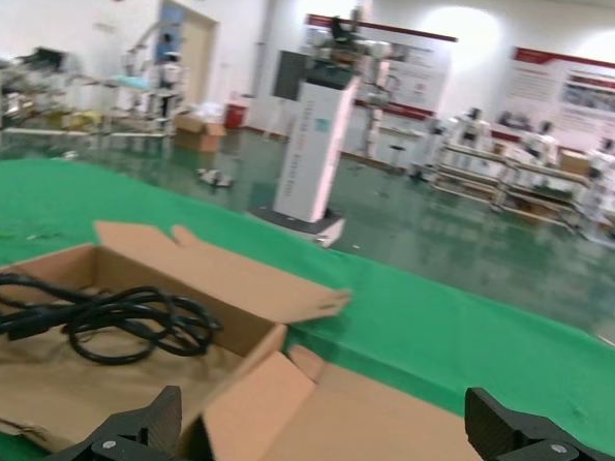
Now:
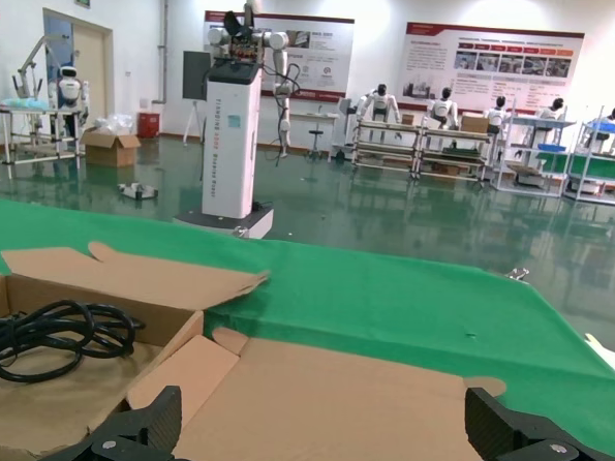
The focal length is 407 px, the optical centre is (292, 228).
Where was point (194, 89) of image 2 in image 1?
[285, 88]
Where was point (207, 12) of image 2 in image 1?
[309, 16]
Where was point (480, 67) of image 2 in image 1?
[590, 104]
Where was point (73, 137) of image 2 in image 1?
[165, 118]
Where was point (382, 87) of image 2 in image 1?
[476, 111]
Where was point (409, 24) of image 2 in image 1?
[517, 49]
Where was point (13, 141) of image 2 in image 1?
[114, 114]
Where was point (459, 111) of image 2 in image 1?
[557, 148]
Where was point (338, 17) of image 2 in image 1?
[441, 34]
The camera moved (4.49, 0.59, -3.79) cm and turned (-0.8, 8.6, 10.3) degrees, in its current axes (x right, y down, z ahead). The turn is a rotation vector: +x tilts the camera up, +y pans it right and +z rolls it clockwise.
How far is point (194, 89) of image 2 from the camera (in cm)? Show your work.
Same point in image 1: (285, 88)
Lens distortion: small
Corrected for the turn = (285, 88) rotated by (0.8, -8.6, -10.3) degrees = (197, 88)
Disparity in x = 197 - 194 = 3 px, too small to triangulate
Depth: about 656.6 cm
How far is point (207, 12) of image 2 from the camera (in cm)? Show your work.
Same point in image 1: (309, 16)
Lens distortion: small
Corrected for the turn = (309, 16) rotated by (0.8, -8.6, -10.3) degrees = (208, 12)
Disparity in x = 208 - 207 = 1 px, too small to triangulate
Depth: about 647.2 cm
